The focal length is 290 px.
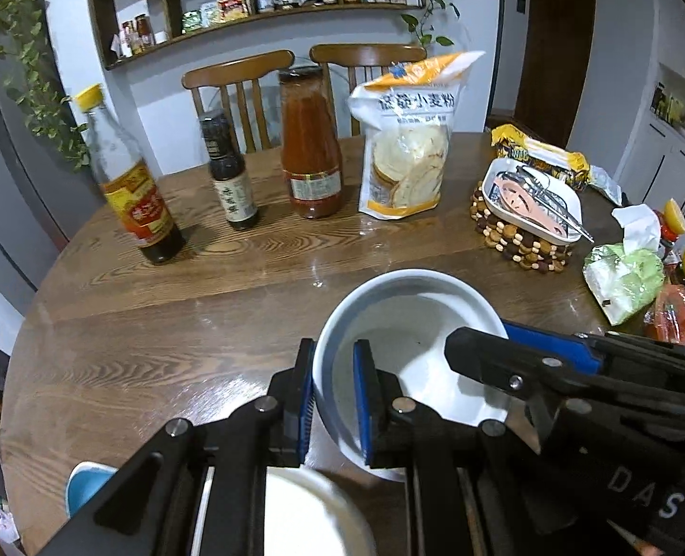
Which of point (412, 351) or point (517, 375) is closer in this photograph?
point (517, 375)

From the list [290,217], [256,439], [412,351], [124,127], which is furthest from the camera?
[124,127]

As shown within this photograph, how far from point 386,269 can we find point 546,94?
10.227ft

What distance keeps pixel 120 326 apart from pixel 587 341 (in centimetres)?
41.5

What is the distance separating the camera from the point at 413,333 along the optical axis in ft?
0.455

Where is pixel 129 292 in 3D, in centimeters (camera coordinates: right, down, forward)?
(-27.8, 2.0, 30.8)

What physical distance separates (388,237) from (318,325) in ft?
0.459

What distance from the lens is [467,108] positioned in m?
1.223

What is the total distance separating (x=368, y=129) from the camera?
0.279 metres

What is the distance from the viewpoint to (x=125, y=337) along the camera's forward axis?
0.266 meters

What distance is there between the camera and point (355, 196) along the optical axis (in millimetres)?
396

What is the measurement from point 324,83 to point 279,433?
307mm

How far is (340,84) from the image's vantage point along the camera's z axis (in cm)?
98.5

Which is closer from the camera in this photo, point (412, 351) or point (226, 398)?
point (412, 351)

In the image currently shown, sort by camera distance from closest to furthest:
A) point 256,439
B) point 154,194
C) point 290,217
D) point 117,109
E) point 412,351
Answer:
point 256,439 < point 412,351 < point 154,194 < point 290,217 < point 117,109

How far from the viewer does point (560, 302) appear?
26.9 cm

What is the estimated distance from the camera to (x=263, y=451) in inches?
2.52

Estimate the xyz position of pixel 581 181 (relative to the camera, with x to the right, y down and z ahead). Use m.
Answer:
(0.445, -0.177, 0.385)

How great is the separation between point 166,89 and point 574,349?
1.473 m

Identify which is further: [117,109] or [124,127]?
[124,127]

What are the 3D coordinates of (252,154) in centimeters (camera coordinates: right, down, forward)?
(-17.3, -23.6, 50.4)

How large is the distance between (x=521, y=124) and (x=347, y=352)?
356.4cm

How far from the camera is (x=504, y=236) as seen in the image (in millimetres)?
306
